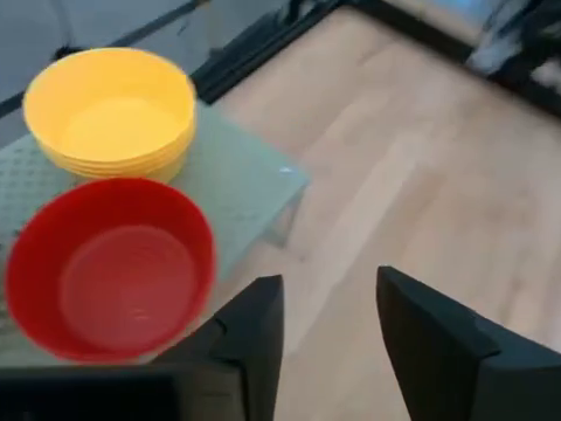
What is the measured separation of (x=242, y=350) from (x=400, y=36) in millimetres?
770

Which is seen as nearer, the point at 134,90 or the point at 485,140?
the point at 134,90

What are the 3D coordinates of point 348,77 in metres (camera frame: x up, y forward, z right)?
(0.221, 0.628, 0.114)

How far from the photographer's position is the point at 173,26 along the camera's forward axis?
1.987 metres

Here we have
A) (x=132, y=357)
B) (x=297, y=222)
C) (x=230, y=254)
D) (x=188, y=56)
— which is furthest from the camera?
(x=188, y=56)

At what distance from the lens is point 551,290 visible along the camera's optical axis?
473 millimetres

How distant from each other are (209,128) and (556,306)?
1.550 ft

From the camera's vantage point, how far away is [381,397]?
0.386 m

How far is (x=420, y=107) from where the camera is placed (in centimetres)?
61.5

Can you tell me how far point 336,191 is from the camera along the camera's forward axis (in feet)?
1.671

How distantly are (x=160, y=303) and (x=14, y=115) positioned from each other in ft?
5.976

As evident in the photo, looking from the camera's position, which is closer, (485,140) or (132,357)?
(132,357)

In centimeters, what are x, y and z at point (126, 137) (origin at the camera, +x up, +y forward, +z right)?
(5.8, 30.5, -12.2)

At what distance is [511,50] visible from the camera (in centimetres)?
65.1

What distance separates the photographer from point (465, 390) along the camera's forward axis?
0.060 m

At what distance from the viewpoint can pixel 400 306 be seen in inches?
3.38

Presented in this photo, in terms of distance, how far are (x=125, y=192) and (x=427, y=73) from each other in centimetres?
59.2

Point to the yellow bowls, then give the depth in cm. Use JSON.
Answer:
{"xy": [111, 111], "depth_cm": 31.9}

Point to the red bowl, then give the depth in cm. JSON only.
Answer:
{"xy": [108, 269], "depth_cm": 24.6}
